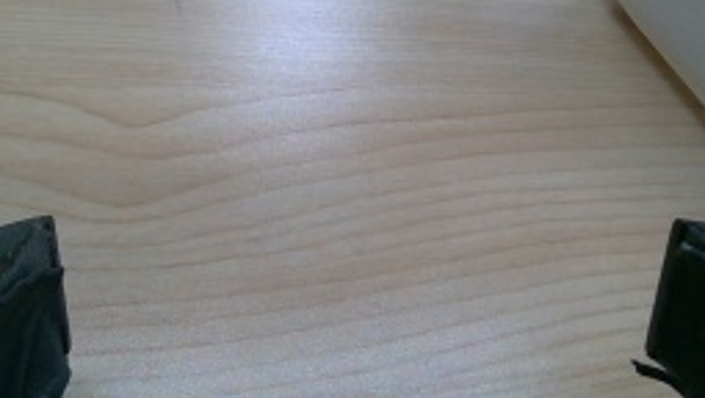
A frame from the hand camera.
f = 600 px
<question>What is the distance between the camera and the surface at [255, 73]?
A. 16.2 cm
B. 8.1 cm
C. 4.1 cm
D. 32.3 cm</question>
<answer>A</answer>
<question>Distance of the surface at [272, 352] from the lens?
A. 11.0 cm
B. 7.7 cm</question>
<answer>A</answer>
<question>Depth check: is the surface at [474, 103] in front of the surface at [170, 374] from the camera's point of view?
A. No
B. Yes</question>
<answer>A</answer>
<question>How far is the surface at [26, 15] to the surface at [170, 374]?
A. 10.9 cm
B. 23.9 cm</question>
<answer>A</answer>
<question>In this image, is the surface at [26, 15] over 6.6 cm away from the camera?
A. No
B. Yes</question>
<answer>B</answer>
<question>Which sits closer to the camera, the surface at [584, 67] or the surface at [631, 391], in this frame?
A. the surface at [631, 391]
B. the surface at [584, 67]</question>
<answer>A</answer>
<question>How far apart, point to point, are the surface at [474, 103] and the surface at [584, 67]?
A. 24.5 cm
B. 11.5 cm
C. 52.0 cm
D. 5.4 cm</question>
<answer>D</answer>
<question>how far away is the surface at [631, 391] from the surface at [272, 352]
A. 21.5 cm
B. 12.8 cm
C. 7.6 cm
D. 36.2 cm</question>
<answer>C</answer>
